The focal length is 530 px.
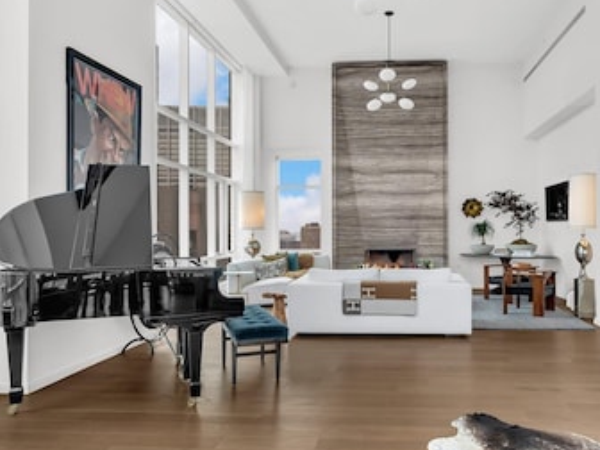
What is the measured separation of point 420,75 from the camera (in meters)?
9.25

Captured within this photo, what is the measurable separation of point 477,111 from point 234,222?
4738 mm

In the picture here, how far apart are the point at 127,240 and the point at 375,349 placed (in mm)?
2500

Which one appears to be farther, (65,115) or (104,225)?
(65,115)

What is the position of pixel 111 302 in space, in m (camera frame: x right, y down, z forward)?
(-1.14, 0.48, 3.46)

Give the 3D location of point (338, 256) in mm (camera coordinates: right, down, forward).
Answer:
(741, 570, 9556)

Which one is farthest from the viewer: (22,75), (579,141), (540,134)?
(540,134)

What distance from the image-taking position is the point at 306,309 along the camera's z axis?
549 cm

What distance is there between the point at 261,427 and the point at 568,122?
6.54 metres

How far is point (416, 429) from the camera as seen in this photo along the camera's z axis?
292 cm

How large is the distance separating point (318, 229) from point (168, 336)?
478 cm

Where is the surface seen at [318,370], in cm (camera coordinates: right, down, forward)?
(17, 117, 426)

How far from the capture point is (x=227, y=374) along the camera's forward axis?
4.26m

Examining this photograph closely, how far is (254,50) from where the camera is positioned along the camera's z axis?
8432 mm

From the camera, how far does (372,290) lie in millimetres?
5323

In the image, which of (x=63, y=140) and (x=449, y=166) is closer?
(x=63, y=140)

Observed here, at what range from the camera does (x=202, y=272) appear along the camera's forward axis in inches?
139

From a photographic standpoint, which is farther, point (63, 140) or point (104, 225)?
point (63, 140)

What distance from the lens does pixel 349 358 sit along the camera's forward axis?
4.63 meters

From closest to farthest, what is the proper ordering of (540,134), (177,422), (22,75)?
(177,422), (22,75), (540,134)

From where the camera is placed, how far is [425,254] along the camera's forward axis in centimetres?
917

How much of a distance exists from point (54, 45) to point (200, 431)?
2970 millimetres

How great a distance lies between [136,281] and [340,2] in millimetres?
5085
